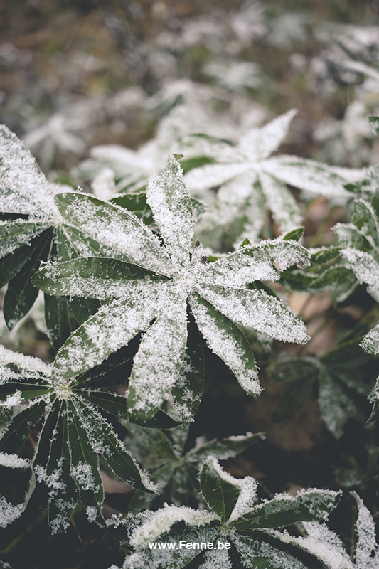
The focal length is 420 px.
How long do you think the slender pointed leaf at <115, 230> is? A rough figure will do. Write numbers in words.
Five centimetres.
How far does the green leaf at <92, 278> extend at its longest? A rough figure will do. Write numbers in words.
Five centimetres.
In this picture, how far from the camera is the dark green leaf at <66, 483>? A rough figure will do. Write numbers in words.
Eighteen centimetres.
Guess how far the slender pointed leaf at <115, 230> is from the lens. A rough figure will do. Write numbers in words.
Seventeen centimetres.
